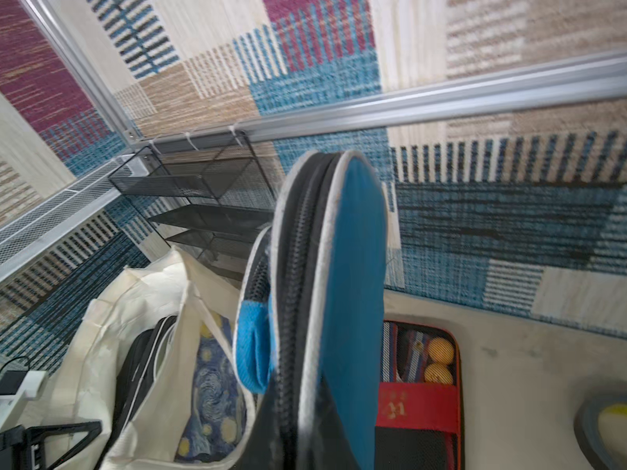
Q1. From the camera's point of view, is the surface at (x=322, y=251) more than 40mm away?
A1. Yes.

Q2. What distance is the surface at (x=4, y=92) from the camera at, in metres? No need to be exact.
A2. 0.46m.

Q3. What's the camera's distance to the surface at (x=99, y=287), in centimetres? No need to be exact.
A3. 64cm.

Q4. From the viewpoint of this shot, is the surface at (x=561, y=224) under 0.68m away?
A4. Yes.

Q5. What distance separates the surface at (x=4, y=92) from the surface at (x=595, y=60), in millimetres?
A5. 881mm.

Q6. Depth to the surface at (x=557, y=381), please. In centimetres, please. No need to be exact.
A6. 41cm.

